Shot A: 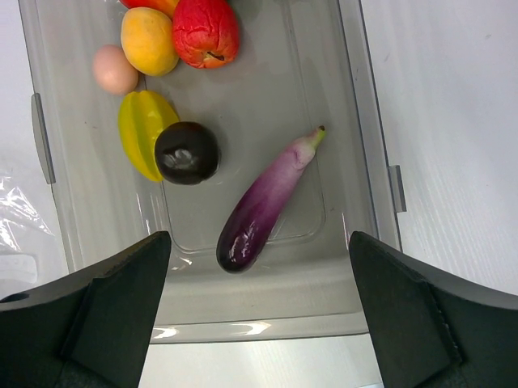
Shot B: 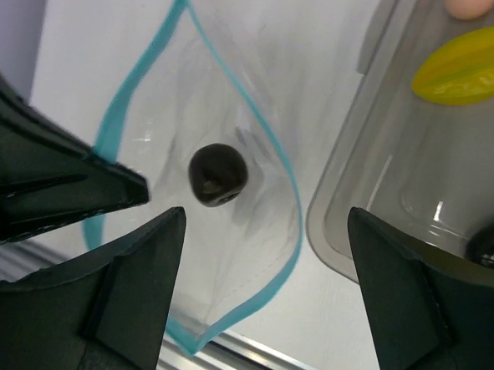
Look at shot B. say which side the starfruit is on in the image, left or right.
right
